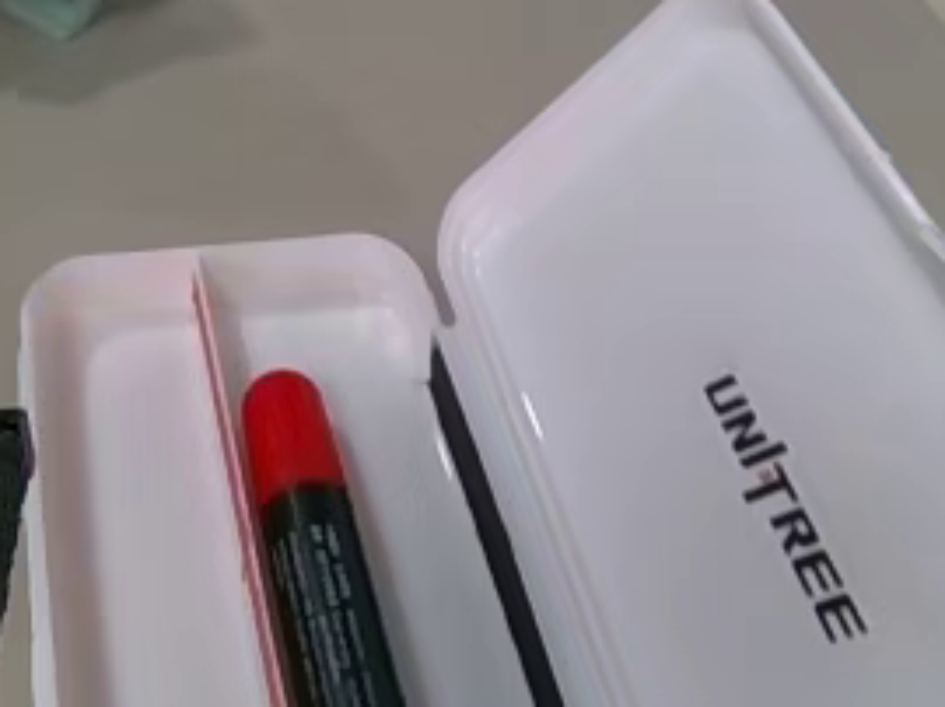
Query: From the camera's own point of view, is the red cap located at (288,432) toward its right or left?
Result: left
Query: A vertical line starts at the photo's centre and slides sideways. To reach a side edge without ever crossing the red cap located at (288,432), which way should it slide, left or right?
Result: right
